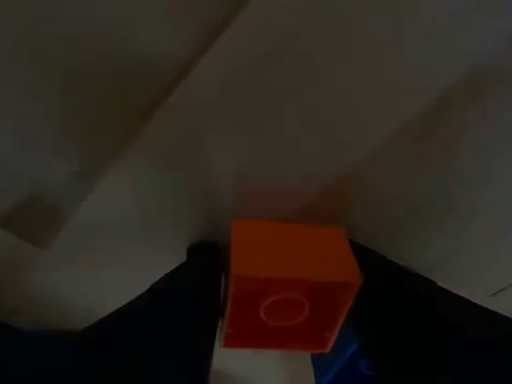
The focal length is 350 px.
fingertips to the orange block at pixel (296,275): 3 cm
